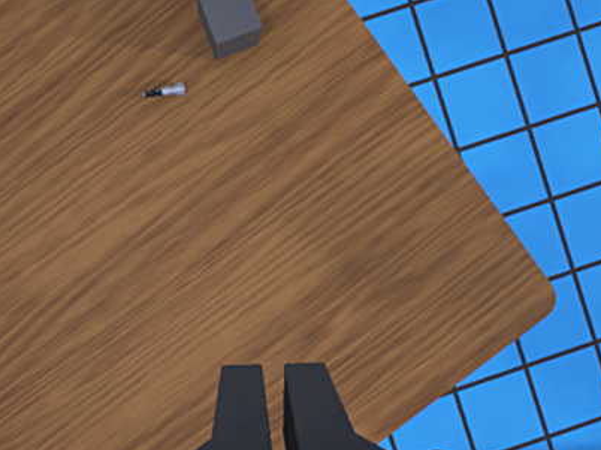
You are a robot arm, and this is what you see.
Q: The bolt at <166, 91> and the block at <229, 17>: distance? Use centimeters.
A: 6.2 cm
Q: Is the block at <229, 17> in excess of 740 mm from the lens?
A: No
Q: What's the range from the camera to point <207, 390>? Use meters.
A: 0.423 m
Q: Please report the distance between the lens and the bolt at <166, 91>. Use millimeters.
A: 411 mm
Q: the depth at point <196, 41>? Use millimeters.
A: 421 mm
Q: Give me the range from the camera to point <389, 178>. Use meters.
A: 0.438 m
